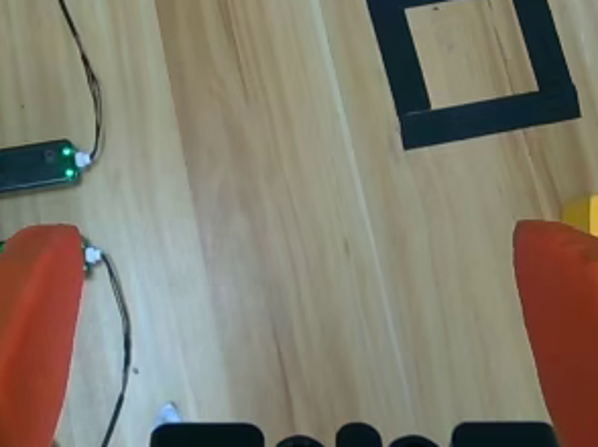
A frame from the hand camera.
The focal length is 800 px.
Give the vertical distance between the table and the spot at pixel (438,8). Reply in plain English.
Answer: The spot at pixel (438,8) is 0.0 centimeters above the table.
